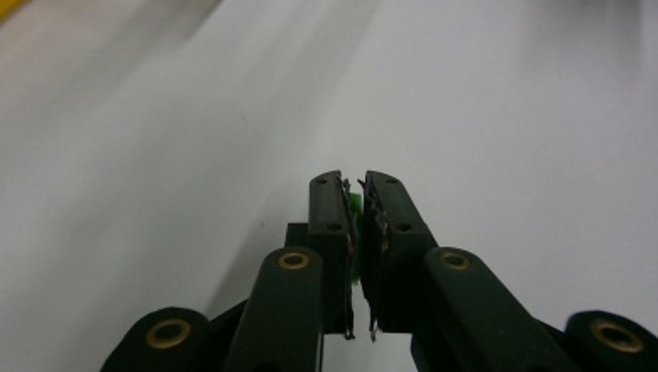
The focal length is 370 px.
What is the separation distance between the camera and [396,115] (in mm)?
158

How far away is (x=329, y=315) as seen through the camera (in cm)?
8.0

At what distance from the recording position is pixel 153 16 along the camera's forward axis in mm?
158

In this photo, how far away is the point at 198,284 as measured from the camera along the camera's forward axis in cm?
11.5

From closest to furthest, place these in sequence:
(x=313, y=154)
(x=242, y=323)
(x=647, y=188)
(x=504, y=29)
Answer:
(x=242, y=323), (x=313, y=154), (x=647, y=188), (x=504, y=29)

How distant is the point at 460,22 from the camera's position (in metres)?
0.19

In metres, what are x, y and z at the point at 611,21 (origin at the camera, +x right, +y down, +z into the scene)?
(0.162, -0.094, 0.215)

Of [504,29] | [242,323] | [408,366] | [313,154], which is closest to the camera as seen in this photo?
[242,323]

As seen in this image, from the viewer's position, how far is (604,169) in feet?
0.55

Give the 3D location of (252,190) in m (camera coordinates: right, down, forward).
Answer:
(-0.028, 0.002, 0.132)

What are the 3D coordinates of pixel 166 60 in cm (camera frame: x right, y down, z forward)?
(-6.7, -5.2, 14.9)

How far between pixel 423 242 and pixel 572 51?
18.1cm

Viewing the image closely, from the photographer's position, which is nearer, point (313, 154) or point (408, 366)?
point (408, 366)

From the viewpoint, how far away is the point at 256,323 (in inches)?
2.23

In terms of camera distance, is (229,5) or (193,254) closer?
(193,254)

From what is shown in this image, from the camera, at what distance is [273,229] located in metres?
0.13

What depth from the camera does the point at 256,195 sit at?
0.430 feet

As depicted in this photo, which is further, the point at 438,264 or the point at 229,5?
the point at 229,5

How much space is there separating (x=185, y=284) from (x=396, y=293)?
69 mm

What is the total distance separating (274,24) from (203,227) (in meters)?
0.10

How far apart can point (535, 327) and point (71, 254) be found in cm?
12.5

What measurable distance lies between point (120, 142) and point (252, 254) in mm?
63

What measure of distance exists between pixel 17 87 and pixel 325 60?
120mm
